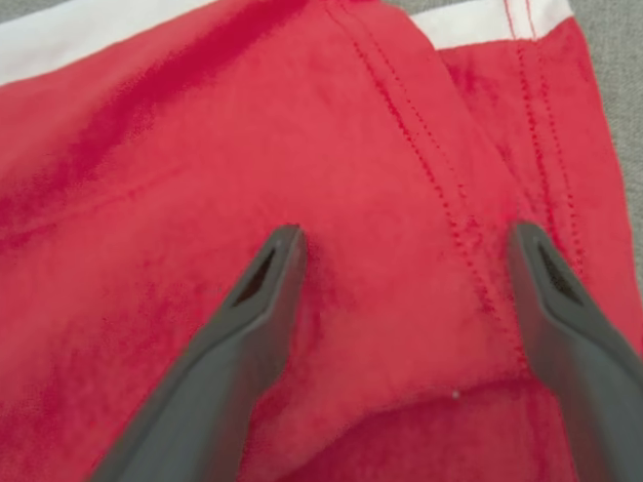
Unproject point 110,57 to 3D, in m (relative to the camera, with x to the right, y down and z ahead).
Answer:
(-0.060, -0.053, 0.150)

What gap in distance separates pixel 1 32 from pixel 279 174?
10.6 centimetres

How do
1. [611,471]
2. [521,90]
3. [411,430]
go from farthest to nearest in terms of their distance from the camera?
1. [521,90]
2. [411,430]
3. [611,471]

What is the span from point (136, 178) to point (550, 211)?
10.2 centimetres

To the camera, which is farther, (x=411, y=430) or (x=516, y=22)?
(x=516, y=22)

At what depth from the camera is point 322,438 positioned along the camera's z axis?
98 millimetres

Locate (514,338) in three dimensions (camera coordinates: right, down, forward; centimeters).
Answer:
(3.9, 2.0, 9.9)

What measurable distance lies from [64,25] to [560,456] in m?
0.17

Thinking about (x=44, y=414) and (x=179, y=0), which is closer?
(x=44, y=414)

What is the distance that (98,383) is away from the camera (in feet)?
0.36

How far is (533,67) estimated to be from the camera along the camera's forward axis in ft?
0.42

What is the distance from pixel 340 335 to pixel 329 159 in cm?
4.3

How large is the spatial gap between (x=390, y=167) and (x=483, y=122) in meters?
0.03

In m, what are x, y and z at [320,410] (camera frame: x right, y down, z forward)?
(0.000, 0.032, 0.100)

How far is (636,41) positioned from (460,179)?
74 mm

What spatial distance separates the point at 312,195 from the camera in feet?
0.40

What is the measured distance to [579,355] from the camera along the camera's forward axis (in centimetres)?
7.3

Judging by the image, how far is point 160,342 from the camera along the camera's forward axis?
113mm

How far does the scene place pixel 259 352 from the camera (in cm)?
8.5

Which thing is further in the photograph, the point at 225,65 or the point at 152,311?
the point at 225,65

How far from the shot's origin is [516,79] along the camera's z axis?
0.417ft

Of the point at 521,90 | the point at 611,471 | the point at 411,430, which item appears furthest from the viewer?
the point at 521,90

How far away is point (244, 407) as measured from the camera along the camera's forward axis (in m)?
0.08
